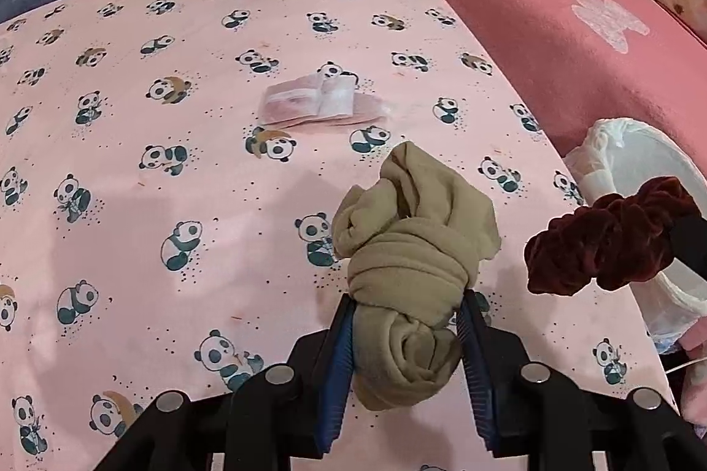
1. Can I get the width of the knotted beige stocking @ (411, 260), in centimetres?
4.3 cm
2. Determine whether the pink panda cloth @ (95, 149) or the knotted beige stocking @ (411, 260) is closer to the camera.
the knotted beige stocking
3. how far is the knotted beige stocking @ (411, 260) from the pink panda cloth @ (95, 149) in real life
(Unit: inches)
9.4 in
